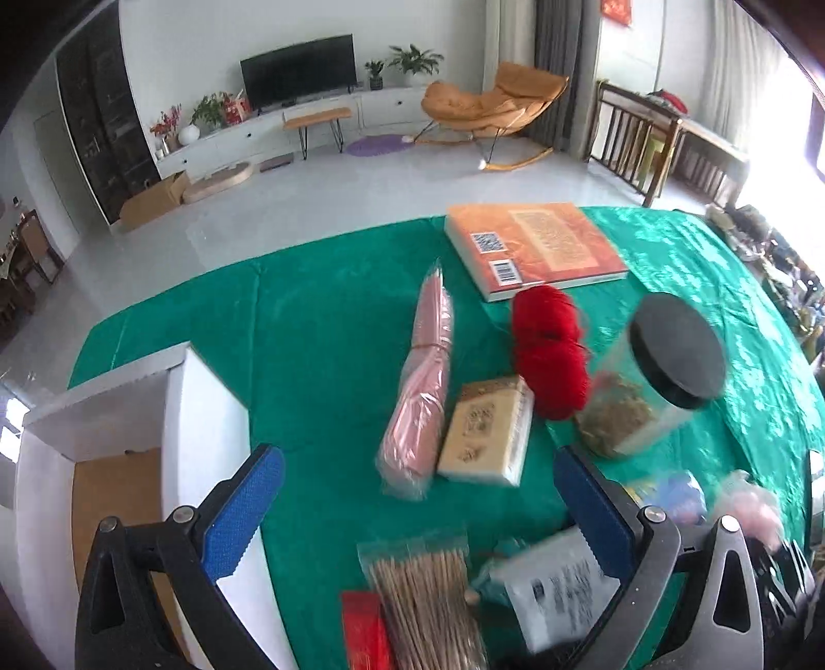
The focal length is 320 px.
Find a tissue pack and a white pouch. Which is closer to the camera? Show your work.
Tissue pack: pixel (488, 433), depth ≈ 20.7 cm
White pouch: pixel (557, 588), depth ≈ 12.7 cm
Compare the depths: 12.7 < 20.7
Answer: white pouch
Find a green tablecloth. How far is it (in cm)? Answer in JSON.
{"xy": [320, 320], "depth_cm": 31.9}
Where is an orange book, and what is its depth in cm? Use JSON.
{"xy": [537, 248], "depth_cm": 34.3}
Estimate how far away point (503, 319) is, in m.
0.313
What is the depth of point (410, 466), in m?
0.194
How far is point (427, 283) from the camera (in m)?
0.288
